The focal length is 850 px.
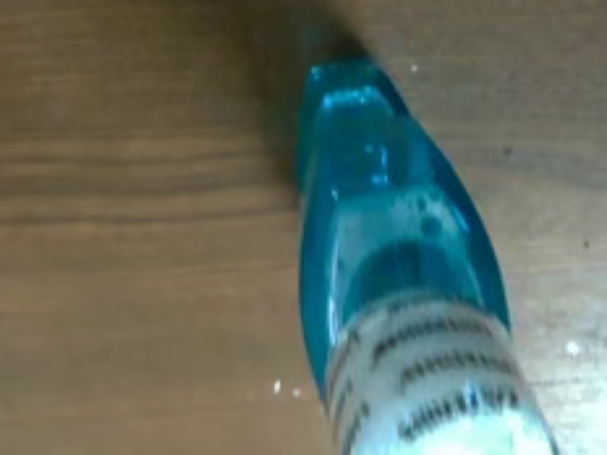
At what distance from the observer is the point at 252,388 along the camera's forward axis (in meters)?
0.307

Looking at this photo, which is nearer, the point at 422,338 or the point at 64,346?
the point at 422,338

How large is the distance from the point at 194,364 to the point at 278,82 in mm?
104

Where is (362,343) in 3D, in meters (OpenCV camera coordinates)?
(0.009, 0.018, 0.132)

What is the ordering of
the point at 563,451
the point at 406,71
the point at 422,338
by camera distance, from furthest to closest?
the point at 563,451 → the point at 406,71 → the point at 422,338

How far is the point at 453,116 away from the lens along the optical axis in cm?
27.6

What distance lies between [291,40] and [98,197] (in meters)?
0.082

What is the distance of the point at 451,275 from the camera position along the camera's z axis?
14.5 centimetres

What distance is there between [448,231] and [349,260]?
18mm

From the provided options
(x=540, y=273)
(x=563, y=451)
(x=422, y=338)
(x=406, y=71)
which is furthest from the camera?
(x=563, y=451)

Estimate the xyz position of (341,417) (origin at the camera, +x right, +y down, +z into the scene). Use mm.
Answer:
(6, 28, 125)

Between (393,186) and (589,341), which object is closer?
(393,186)

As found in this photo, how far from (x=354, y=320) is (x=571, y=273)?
17.4 centimetres

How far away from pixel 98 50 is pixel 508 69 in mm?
130

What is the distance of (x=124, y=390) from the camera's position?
0.307 metres

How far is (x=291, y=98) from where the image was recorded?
27.5 centimetres

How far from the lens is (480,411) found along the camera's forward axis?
0.113 m

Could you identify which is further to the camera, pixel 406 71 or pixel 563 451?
pixel 563 451

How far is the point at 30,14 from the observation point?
0.268 m

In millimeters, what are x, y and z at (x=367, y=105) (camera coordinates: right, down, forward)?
(17, -32, 223)

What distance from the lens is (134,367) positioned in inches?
11.99

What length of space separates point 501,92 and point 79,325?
16.4cm

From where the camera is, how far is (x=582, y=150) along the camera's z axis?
0.280 metres
